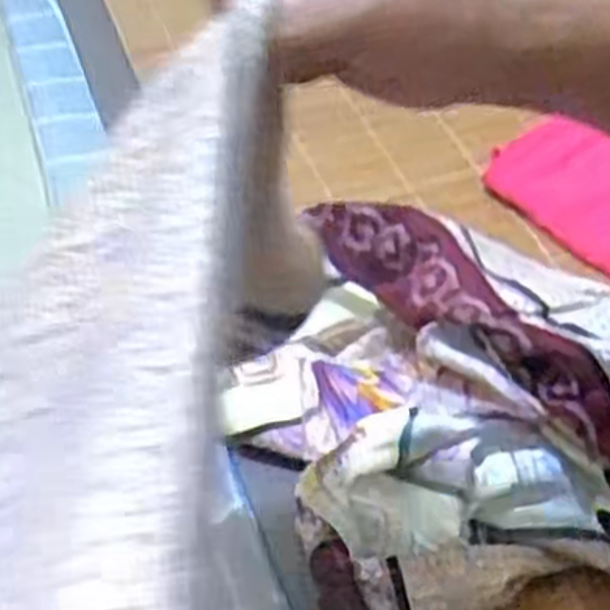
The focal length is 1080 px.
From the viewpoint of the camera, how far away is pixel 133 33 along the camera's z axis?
100.2 cm

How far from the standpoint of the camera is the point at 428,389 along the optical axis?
60.8 cm

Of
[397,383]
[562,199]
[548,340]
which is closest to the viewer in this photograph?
[548,340]

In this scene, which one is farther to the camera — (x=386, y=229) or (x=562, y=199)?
(x=562, y=199)

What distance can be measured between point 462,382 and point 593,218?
0.222 meters

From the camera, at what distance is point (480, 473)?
59.3 cm

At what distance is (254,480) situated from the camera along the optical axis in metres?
0.629

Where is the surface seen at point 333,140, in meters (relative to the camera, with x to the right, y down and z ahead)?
(0.021, -0.125, 0.817)

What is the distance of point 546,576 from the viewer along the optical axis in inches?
22.93

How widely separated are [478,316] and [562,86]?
0.206m

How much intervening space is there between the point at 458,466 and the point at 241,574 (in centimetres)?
13.2

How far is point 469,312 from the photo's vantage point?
1.894 ft

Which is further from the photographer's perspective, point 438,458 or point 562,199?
point 562,199

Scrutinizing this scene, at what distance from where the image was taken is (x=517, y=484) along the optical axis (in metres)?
0.589

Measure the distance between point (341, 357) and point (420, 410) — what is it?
103 millimetres

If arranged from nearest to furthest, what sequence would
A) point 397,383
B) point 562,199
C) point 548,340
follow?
point 548,340
point 397,383
point 562,199

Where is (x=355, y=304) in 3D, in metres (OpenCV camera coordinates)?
(0.031, -0.001, 0.667)

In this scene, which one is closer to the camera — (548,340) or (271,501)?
(548,340)

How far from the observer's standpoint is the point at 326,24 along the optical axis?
335mm

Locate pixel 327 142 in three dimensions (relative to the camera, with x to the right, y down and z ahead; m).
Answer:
(0.017, -0.124, 0.818)

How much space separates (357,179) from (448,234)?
0.736 feet

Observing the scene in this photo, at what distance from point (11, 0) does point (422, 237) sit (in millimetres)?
594

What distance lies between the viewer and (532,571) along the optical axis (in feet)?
1.897
